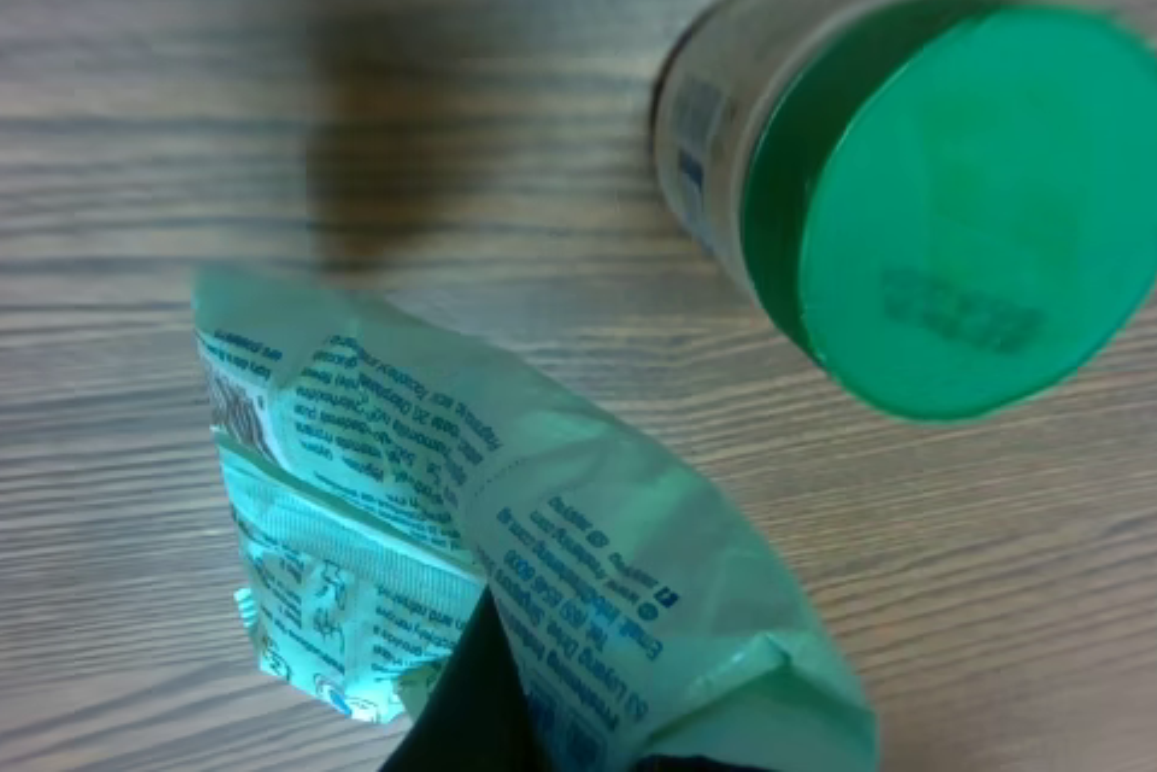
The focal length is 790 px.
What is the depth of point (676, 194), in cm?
17.2
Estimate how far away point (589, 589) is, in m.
0.071
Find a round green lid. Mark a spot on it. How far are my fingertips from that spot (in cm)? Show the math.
Where the fingertips would meet: pixel (606, 621), depth ≈ 9.5 cm
Round green lid: pixel (965, 189), depth ≈ 11.1 cm
Ahead = object depth - fingertip depth = 11.1 - 9.5 = 1.6 cm
Right of the fingertips ≈ 5.1 cm
Down from the fingertips ≈ -5.5 cm
Straight-line distance = √(ahead² + right² + down²) = √(1.6² + 5.1² + (-5.5)²) = 7.7 cm
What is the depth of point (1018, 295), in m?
0.121
